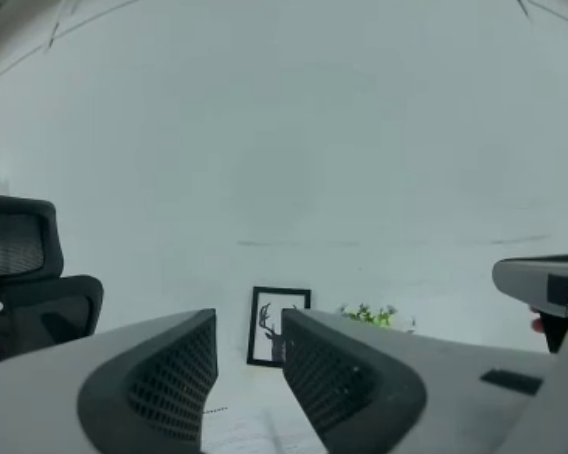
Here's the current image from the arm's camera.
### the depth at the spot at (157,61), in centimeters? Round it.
I'd say 66 cm.

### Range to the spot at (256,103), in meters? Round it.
Its depth is about 0.64 m.

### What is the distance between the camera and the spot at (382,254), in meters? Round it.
Maybe 0.61 m.

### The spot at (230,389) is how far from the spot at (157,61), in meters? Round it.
That's roughly 1.11 m.

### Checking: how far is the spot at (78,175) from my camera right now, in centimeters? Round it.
Its depth is about 68 cm.

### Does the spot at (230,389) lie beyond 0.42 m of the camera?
yes

